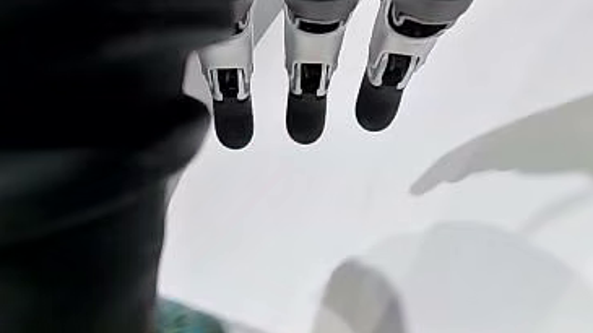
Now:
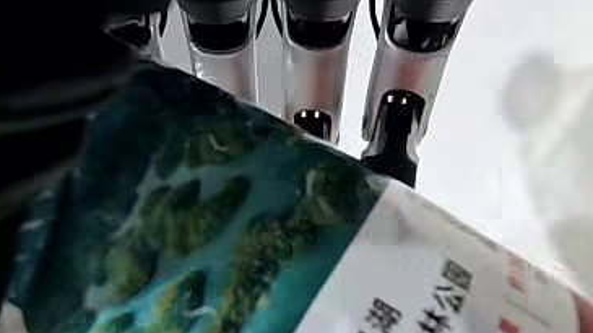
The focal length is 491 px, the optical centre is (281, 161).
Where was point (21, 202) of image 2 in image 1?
on the gripper
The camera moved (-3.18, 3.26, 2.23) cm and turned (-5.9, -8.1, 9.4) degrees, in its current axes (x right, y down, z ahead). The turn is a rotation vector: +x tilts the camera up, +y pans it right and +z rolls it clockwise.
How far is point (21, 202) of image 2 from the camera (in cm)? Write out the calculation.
In image 1: it moves with the camera, so can't triangulate
Depth by eye ≈ 6.2 cm
